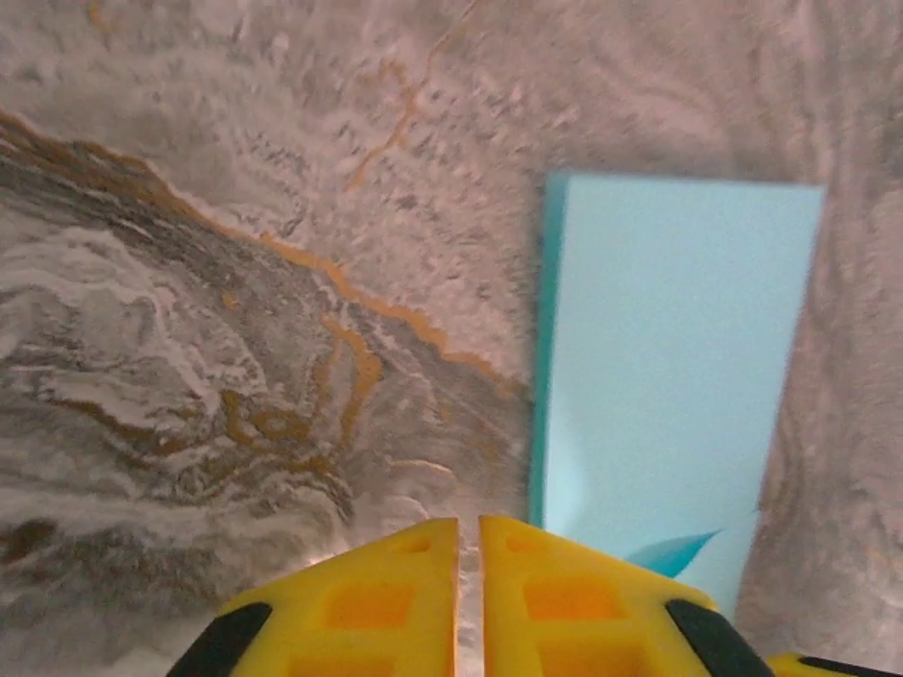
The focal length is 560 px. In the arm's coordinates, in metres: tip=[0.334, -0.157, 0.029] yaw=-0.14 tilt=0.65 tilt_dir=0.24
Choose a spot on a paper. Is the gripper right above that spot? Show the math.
Paper: pixel (663, 367)
Going straight down, the gripper lands at: (420, 510)
Offset right in the picture ≈ 0.061 m
Offset up in the picture ≈ 0.021 m
Picture right, in the arm's axes = (cos(yaw), sin(yaw)) = (cos(-0.14), sin(-0.14)) = (0.990, -0.140)
Picture up, in the arm's axes = (-sin(yaw), cos(yaw)) = (0.140, 0.990)
Move = offset right × picture right + offset up × picture up = 0.061 × (0.990, -0.140) + 0.021 × (0.140, 0.990) = (0.063, 0.012) m
Target = tip + move = (0.334, -0.157) + (0.063, 0.012) = (0.397, -0.145) m
Length of the move = √(0.063² + 0.012²) = 0.064 m
Lined up (within 0.02 m)? 0.064 ≥ 0.02, so no
